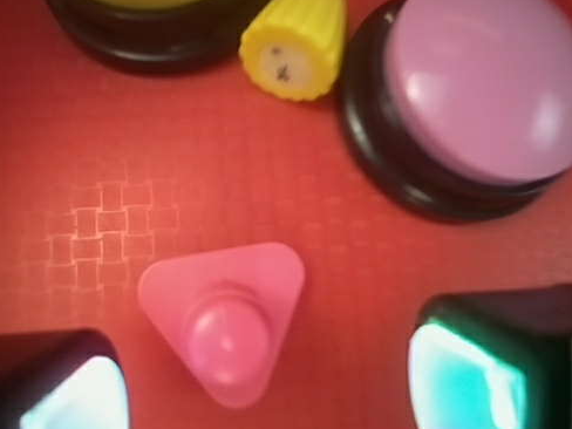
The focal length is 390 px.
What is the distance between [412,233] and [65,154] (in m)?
0.12

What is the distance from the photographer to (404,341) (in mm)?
131

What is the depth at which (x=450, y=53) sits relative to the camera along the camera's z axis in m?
0.11

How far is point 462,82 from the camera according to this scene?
111 mm

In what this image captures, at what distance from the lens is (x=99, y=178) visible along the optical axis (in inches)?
5.02

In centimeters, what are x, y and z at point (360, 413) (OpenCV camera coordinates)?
(2.5, 6.6, 12.6)

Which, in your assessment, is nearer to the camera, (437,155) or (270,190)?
(437,155)

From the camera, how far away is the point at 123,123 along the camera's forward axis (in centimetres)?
13.2

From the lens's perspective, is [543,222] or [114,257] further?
[543,222]

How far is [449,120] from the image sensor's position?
11.0 cm

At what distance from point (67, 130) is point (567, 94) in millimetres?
164

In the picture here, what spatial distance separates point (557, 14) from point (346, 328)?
128 millimetres

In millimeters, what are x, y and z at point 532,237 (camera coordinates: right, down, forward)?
(93, 9, 144)

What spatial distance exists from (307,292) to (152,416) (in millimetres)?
63

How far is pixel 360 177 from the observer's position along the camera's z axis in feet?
0.45

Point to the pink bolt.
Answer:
(224,324)

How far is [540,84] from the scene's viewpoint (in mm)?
115
